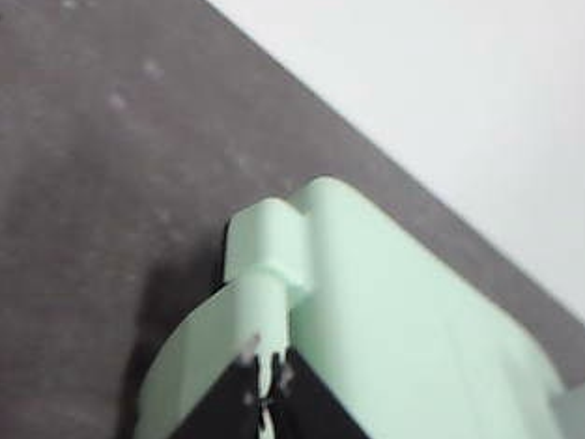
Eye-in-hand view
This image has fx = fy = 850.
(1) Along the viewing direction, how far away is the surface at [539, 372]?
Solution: About 395 mm from the camera.
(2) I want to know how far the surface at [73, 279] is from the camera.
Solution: The depth is 336 mm.
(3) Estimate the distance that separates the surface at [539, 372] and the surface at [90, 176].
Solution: I'd say 225 mm.
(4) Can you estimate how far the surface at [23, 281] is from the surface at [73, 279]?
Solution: Straight line: 25 mm.
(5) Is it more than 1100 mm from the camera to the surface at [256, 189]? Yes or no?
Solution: no
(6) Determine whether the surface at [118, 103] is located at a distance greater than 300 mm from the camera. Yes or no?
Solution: yes
